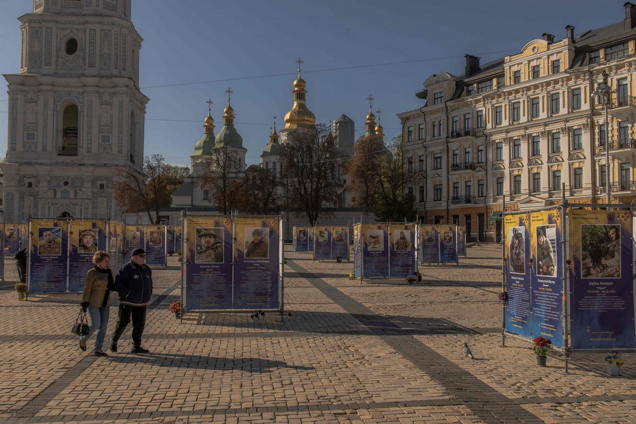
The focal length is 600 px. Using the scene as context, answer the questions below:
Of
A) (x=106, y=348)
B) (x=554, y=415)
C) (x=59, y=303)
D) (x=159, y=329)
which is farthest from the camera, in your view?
(x=59, y=303)

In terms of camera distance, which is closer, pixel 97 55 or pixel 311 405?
pixel 311 405

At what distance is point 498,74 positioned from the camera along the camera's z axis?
54344 millimetres

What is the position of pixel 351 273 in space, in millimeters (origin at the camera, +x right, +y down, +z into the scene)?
(1330, 2439, 23578)

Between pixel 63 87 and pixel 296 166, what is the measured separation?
27.8 m

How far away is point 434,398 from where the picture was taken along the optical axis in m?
6.86

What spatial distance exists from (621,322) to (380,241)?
14204 millimetres

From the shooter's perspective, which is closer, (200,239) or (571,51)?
(200,239)

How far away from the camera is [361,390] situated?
720 centimetres

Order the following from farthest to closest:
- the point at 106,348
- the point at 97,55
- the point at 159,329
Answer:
1. the point at 97,55
2. the point at 159,329
3. the point at 106,348

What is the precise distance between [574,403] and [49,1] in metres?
74.3

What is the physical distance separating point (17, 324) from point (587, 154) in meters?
44.1

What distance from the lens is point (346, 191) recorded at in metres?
71.1

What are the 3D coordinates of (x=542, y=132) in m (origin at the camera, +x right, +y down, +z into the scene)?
(18.85, -6.70, 50.00)

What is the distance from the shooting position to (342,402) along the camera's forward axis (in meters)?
6.69

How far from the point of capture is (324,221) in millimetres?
70562

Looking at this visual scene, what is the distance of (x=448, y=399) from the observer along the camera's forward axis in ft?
22.4

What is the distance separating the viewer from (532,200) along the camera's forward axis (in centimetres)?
4925

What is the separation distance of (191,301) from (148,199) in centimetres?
5802

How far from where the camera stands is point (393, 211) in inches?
2334

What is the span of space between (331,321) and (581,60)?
138 feet

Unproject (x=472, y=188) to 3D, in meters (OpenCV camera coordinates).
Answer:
(14.66, -2.21, 56.62)

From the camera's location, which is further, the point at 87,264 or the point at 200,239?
the point at 87,264
